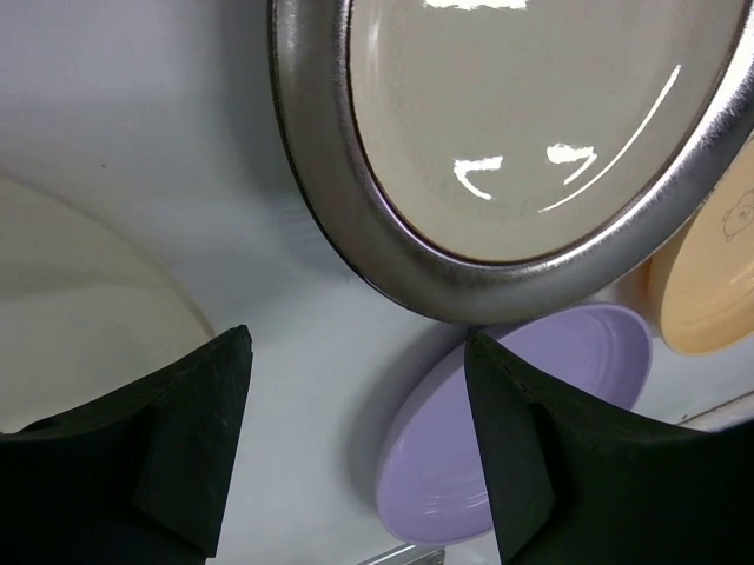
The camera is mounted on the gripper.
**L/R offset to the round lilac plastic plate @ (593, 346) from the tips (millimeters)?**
141 millimeters right

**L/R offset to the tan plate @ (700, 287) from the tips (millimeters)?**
228 millimeters right

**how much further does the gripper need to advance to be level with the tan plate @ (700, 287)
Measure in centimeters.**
roughly 11.7 centimeters

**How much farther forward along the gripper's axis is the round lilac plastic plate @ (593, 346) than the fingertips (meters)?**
roughly 0.073 meters

